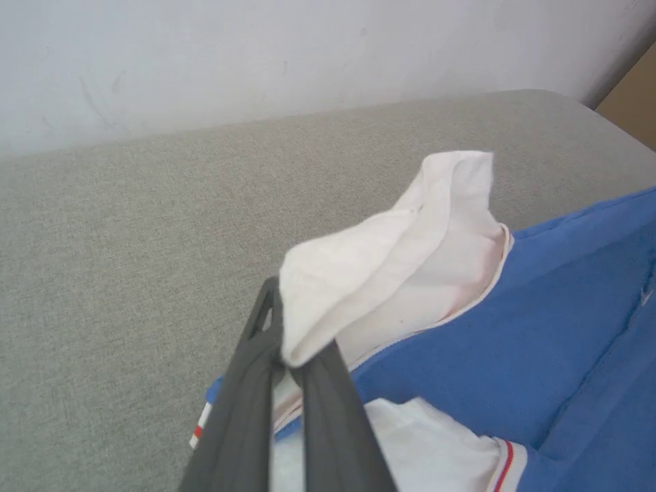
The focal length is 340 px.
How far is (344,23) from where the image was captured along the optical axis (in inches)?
19.51

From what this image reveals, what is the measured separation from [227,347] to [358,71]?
0.524 m

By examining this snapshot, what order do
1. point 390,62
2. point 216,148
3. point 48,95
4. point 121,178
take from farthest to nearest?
point 390,62
point 48,95
point 216,148
point 121,178

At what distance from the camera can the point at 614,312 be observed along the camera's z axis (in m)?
0.295

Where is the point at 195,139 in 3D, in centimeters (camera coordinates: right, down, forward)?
(-13.8, -11.1, 34.1)

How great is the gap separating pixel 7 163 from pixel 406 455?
15.76 inches

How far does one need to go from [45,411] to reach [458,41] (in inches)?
29.72

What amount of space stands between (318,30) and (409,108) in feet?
0.574

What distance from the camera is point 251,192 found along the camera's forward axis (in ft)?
0.966

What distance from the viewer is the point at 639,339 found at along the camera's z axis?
27.7 centimetres

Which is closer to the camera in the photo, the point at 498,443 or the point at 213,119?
the point at 498,443

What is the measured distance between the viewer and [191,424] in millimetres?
171

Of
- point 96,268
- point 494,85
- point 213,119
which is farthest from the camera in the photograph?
point 494,85

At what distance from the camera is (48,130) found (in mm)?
401

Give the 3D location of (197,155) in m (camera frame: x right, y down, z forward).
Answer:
(-0.127, -0.089, 0.322)

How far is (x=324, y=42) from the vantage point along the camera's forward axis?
503mm

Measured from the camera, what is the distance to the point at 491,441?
192mm

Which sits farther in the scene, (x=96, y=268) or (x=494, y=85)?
(x=494, y=85)

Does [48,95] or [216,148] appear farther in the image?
[48,95]

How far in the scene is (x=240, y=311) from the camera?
216mm

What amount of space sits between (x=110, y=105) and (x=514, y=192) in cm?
49.9

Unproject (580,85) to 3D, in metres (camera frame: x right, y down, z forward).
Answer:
(0.685, -0.436, 0.955)

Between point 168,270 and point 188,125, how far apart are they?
0.348 meters
